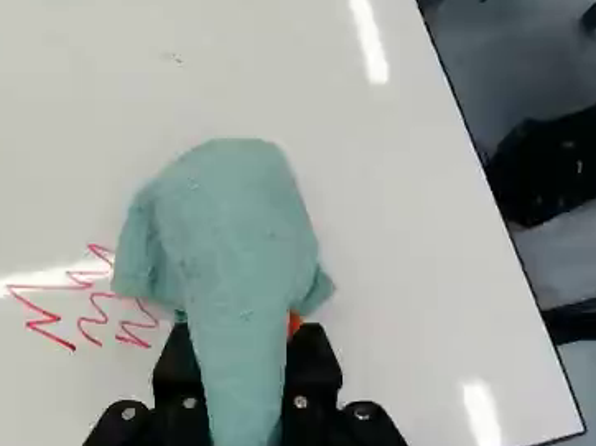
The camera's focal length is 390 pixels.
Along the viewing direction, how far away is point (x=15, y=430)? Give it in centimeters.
18.4 cm.

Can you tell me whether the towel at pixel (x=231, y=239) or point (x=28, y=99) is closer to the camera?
The towel at pixel (x=231, y=239).

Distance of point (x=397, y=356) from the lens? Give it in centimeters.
23.5 cm.

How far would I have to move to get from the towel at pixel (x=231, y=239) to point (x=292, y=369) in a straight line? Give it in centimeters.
6.2 cm.

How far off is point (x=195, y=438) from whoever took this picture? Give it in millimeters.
109 mm.

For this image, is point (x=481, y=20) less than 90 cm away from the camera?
Nope.

